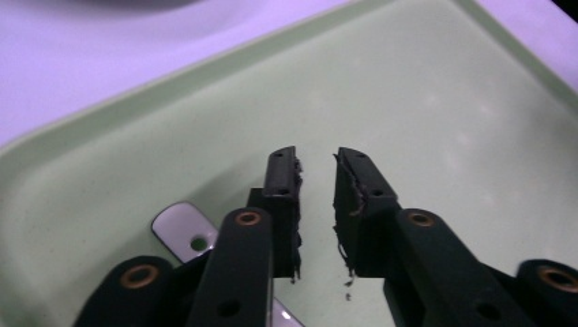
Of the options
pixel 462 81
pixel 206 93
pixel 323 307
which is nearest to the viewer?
pixel 323 307

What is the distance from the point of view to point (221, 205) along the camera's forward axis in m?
0.125

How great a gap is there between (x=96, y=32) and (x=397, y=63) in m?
0.184

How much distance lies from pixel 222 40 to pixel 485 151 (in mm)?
186

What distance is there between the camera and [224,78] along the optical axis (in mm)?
153

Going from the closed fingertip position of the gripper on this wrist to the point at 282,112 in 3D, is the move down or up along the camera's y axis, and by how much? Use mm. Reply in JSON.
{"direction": "up", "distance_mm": 35}

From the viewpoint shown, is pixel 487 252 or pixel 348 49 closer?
pixel 487 252

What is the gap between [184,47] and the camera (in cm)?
15.9

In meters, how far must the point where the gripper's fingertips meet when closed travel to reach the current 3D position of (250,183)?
0.034

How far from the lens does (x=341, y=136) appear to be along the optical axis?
0.536 ft

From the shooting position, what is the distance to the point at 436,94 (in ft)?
0.688

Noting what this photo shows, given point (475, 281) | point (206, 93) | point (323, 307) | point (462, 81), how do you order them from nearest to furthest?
point (475, 281) < point (323, 307) < point (206, 93) < point (462, 81)

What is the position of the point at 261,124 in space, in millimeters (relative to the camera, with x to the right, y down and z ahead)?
(-14, -20, 149)

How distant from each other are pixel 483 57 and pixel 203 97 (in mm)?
246

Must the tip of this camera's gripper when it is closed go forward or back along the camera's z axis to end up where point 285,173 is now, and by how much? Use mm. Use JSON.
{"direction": "back", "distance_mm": 24}

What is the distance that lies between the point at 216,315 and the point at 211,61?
0.407 feet

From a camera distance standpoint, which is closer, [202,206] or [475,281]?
[475,281]

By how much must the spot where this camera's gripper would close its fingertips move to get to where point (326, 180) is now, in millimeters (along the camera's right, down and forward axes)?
(9, 1, 34)

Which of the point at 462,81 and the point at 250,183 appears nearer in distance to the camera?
the point at 250,183

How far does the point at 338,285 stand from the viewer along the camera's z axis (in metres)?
0.127

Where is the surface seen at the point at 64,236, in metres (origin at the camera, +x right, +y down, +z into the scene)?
(-0.078, 0.025, 0.102)

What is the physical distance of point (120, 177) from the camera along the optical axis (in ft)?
0.381

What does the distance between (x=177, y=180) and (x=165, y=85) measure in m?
0.043

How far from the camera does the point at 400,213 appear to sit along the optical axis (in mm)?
73

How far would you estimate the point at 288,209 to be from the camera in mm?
78

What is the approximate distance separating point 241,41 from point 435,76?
14.3cm

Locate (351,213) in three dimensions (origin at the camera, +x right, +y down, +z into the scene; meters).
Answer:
(0.018, 0.014, 0.084)
